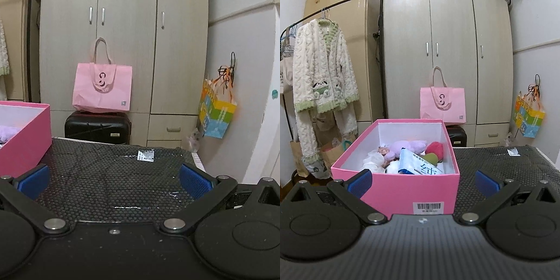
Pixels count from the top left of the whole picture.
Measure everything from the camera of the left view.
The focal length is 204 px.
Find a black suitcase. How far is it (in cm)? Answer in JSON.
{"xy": [96, 128], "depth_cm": 106.1}
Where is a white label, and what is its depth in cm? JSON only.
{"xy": [145, 156], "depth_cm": 49.4}
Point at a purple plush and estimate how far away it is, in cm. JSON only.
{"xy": [4, 132], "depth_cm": 42.1}
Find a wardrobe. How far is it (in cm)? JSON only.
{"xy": [125, 13], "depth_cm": 106.4}
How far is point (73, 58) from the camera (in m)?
1.149
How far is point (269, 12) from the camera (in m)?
0.513
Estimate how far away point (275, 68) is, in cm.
54.8
